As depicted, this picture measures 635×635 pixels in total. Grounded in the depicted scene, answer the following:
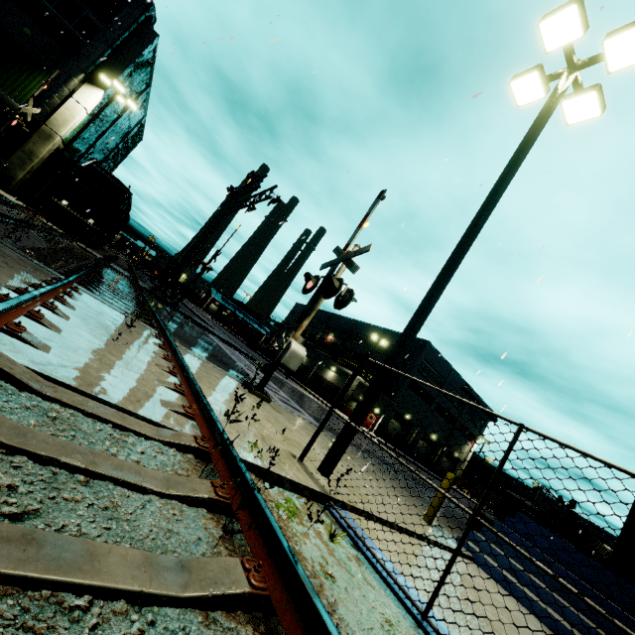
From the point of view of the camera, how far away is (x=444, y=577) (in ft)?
9.88

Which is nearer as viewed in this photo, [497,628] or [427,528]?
[497,628]

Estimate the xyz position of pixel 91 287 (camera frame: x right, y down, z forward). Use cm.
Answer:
(-579, -78, 815)

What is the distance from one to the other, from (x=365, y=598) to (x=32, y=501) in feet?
8.87

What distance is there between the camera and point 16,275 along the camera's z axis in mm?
4594

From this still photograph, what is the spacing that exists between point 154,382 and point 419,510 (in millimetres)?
7291

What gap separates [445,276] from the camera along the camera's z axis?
5770mm

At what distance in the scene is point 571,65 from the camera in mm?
6805

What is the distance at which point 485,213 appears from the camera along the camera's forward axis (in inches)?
238

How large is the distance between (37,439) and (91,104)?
92.1 feet

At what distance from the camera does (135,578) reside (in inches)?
55.3

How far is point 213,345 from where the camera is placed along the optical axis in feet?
56.2

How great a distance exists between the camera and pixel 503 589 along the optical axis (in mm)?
6277

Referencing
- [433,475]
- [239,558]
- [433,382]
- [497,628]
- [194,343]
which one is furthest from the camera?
[433,382]

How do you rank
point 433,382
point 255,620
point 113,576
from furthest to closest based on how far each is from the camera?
1. point 433,382
2. point 255,620
3. point 113,576

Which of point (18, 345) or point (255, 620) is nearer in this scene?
point (255, 620)

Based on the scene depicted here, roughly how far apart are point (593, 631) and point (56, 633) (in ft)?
28.3

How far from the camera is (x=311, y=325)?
6850cm

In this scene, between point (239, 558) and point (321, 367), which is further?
point (321, 367)

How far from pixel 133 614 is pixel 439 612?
3454mm

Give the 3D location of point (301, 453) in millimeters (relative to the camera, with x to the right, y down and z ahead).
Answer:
(-265, 2211, 5145)

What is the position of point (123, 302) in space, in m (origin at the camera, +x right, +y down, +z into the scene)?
(-5.75, -0.46, 9.41)

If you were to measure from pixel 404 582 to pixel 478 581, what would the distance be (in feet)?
10.9
